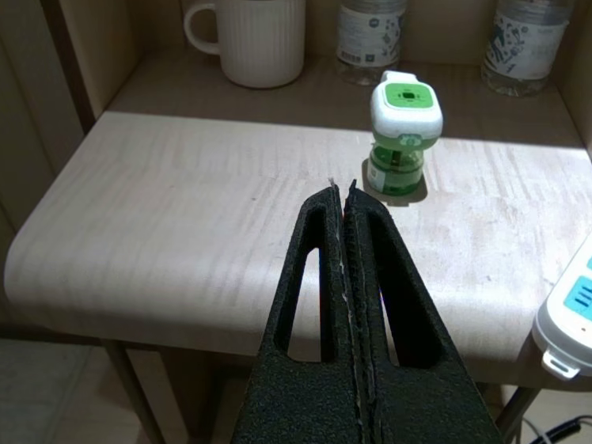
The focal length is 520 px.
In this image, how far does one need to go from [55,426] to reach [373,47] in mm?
958

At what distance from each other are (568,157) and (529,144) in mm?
36

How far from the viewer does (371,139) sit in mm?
488

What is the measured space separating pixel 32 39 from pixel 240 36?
0.32 meters

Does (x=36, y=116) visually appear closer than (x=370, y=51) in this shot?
No

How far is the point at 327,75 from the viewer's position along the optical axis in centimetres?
57.1

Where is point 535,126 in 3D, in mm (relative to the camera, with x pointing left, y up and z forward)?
(-235, 94, 504)

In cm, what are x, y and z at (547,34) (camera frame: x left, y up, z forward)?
(-24.1, 17.9, 49.1)

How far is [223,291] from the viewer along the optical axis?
0.37 m

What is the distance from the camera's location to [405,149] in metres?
0.39

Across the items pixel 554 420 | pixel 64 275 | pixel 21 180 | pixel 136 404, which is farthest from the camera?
pixel 554 420

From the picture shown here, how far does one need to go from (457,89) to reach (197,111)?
0.903 ft

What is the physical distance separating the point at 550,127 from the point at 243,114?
0.986ft

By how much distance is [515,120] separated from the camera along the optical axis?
51.1 centimetres

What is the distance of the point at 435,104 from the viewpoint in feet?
1.27

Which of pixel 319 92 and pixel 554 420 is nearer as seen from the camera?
pixel 319 92

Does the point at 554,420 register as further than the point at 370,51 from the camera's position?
Yes

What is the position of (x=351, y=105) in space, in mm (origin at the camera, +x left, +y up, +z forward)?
(-57, 119, 529)

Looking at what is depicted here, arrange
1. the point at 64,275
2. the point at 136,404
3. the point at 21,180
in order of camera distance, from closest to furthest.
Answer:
the point at 64,275
the point at 136,404
the point at 21,180

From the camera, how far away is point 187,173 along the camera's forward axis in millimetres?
448

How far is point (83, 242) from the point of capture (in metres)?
0.39

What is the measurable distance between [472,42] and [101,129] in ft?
1.33

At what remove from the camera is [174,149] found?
0.47 meters
